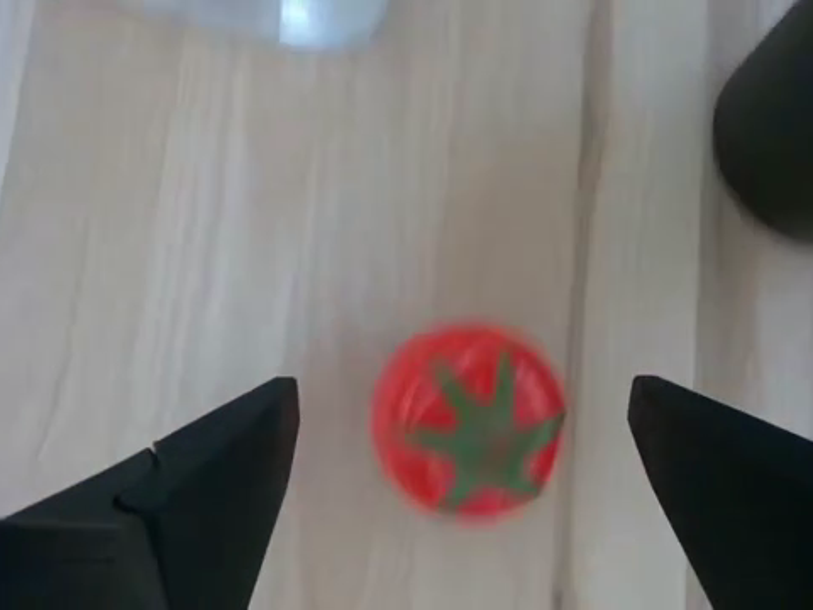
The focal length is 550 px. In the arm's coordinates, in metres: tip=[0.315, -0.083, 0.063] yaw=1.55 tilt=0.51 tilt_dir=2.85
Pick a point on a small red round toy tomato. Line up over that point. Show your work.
Small red round toy tomato: pixel (470, 400)
Spot straight below the gripper: (446, 402)
Gap right in the picture ≈ 0.006 m
Gap up in the picture ≈ 0.000 m
Picture right, in the arm's axes = (cos(yaw), sin(yaw)) = (cos(1.55), sin(1.55)) = (0.021, 1.000)
Picture up, in the arm's axes = (-sin(yaw), cos(yaw)) = (-1.000, 0.021)
Move = gap right × picture right + gap up × picture up = 0.006 × (0.021, 1.000) + 0.000 × (-1.000, 0.021) = (0.000, 0.006) m
New position = tip + move = (0.315, -0.083) + (0.000, 0.006) = (0.315, -0.077) m
Distance to move = √(0.000² + 0.006²) = 0.006 m
Lined up before moving (within 0.02 m)? 0.006 < 0.02, so yes
